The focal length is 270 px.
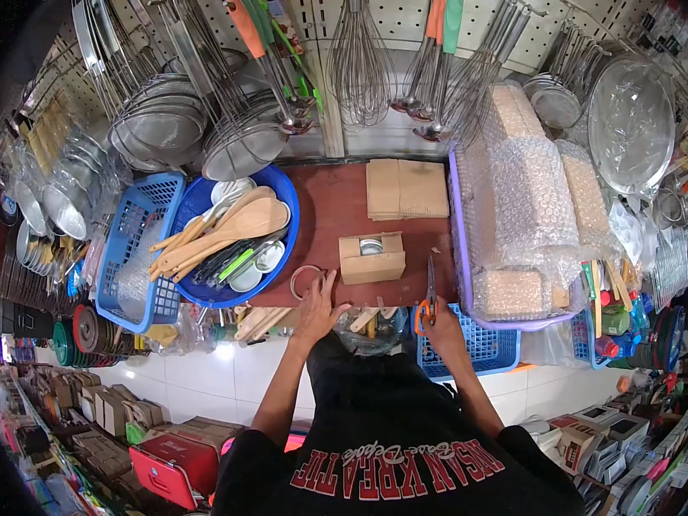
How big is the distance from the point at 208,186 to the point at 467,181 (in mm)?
613

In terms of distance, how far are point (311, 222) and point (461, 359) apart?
0.478 meters

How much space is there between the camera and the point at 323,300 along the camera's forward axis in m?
0.548

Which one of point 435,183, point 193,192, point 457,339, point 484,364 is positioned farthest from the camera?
point 484,364

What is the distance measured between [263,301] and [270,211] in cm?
21.9

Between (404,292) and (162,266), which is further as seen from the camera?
(404,292)

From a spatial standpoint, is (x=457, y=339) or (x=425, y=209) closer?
(x=457, y=339)

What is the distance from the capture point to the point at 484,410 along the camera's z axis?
0.365 m

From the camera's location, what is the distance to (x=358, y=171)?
711 millimetres

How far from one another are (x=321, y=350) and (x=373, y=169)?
54.4 cm

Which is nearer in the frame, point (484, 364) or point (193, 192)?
point (193, 192)

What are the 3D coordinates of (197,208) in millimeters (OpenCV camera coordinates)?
(-377, -125, 597)

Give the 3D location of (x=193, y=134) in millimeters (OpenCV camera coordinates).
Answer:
(-246, -196, 343)

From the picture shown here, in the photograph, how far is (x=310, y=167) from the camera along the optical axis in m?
0.721

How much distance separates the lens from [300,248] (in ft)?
2.205

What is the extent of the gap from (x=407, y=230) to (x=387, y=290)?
16.7 centimetres

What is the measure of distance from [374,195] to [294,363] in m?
0.434

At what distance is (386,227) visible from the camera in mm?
664

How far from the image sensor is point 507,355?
83.9 cm

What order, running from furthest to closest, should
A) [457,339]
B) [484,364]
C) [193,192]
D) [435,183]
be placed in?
[484,364]
[435,183]
[193,192]
[457,339]

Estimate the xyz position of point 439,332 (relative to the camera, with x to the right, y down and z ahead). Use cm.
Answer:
(18.0, 14.2, 46.6)

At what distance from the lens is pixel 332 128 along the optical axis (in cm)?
57.5

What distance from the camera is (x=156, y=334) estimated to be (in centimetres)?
84.7
